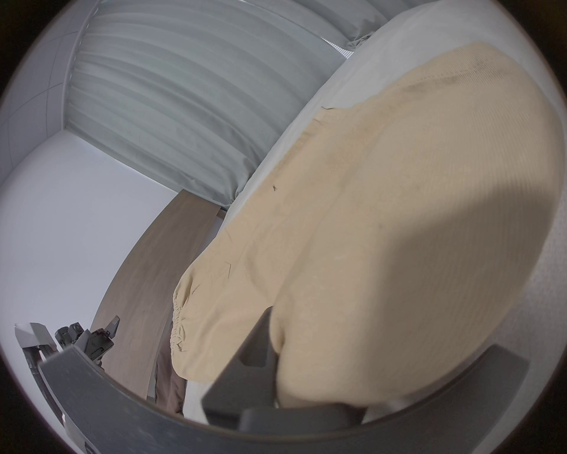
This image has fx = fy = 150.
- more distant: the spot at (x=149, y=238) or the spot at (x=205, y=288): the spot at (x=149, y=238)
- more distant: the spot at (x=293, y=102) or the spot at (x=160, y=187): the spot at (x=160, y=187)
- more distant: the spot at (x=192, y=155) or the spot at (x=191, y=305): the spot at (x=192, y=155)
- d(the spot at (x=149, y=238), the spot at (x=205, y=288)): 35.5 inches
